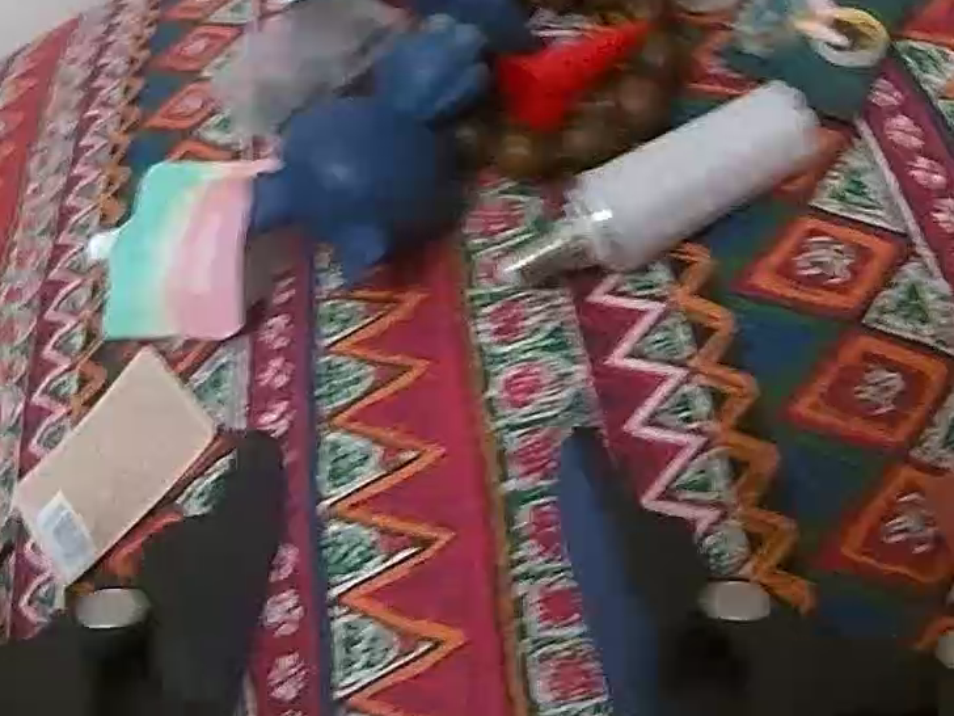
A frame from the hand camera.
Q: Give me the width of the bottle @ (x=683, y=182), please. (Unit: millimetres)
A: 30 mm
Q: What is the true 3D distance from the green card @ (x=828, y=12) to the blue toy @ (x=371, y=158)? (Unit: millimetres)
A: 169 mm
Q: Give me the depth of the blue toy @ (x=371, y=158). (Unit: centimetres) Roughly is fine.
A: 24 cm
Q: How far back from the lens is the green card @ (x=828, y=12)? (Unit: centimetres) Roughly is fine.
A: 25 cm
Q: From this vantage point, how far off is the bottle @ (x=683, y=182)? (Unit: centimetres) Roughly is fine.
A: 22 cm
